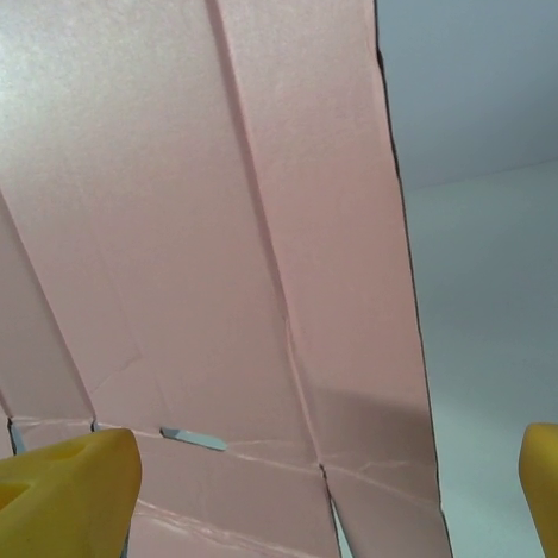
the paper box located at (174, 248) distance along gripper axis = 4.2 cm.
the paper box left/right of gripper = Left.
